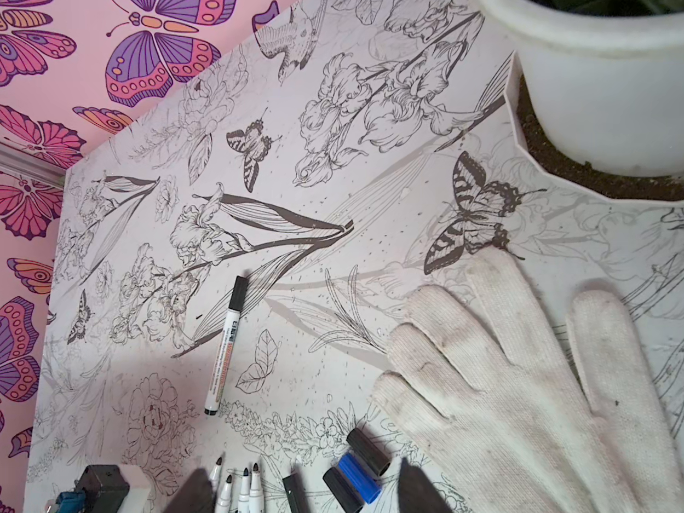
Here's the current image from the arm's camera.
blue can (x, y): Not in frame
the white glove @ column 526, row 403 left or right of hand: Right
